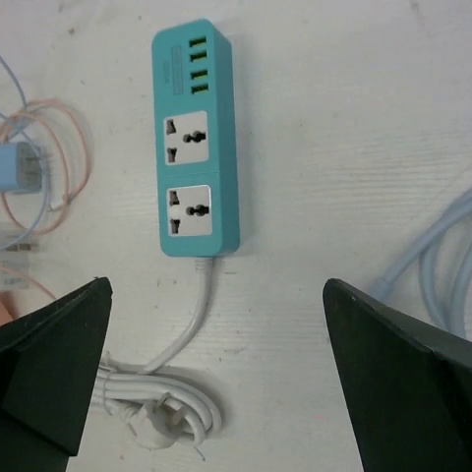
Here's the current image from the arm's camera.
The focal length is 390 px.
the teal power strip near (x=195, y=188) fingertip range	4.9in
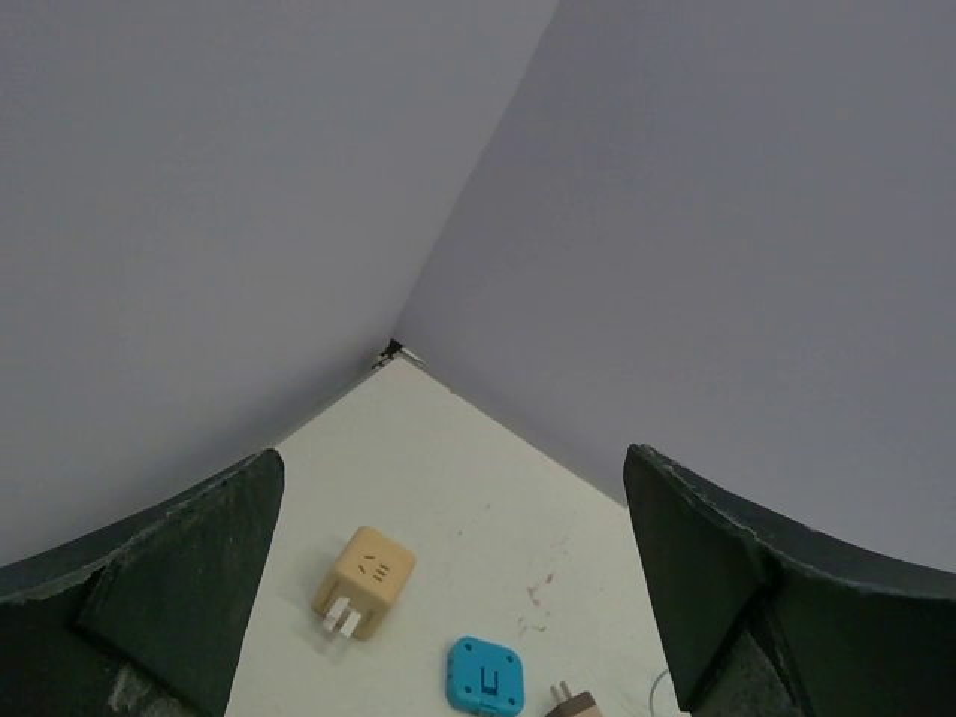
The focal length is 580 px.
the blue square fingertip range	15.6in
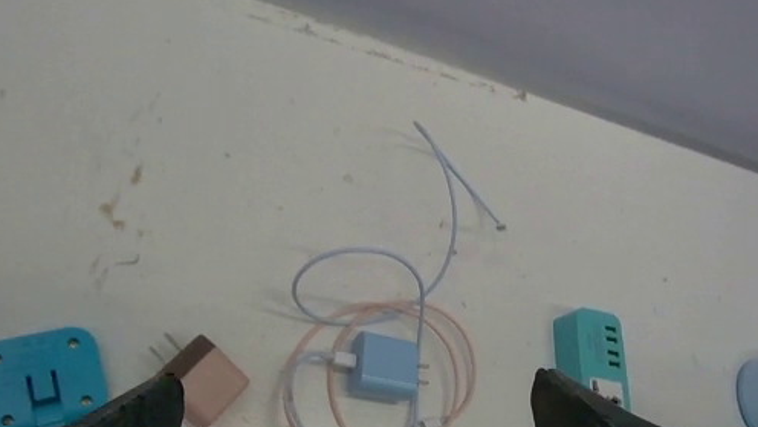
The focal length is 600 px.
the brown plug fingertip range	9.5in
